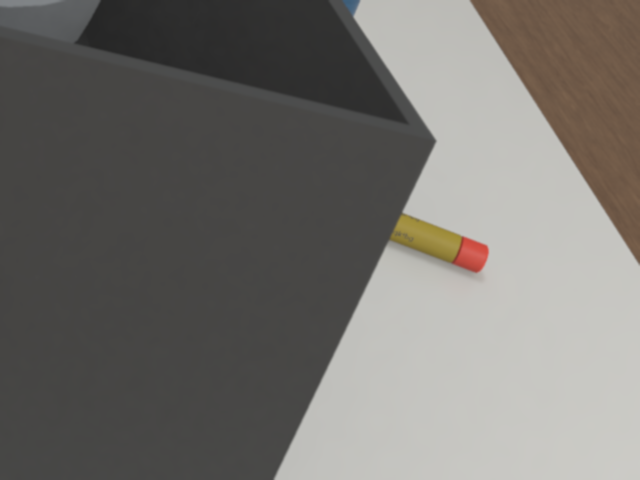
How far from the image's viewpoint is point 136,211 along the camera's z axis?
270mm

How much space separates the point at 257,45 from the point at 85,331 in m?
0.121

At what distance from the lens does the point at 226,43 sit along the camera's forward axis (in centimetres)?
39.6

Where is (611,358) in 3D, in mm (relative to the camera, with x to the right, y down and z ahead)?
(110, 45, 498)

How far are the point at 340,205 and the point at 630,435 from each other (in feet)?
0.701

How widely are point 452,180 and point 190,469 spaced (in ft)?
0.973

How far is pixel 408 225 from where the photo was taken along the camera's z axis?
19.85 inches

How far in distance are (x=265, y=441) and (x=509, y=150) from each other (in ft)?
1.171

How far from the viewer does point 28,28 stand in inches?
12.50

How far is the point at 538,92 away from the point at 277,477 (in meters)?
2.722

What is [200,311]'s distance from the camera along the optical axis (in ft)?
0.946

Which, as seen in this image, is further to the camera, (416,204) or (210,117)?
(416,204)

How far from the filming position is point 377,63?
1.006 feet

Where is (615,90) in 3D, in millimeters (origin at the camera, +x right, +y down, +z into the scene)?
(727, -368, 3254)

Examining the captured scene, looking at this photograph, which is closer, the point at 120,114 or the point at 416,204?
the point at 120,114

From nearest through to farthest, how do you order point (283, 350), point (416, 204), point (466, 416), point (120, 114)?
1. point (120, 114)
2. point (283, 350)
3. point (466, 416)
4. point (416, 204)

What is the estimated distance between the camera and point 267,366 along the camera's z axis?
302mm

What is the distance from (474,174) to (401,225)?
0.107 meters

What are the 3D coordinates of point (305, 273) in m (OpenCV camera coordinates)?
(-0.003, 0.007, 0.290)

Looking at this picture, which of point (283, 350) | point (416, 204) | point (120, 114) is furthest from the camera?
point (416, 204)

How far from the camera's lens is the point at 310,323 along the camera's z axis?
0.299 metres

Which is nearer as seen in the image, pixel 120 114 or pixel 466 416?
pixel 120 114

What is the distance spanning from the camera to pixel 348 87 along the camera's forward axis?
1.026ft
